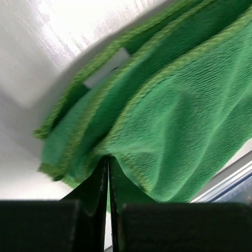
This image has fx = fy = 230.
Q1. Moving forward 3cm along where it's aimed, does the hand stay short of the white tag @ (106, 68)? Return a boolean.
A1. False

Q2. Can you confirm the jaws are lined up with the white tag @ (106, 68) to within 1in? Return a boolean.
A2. False

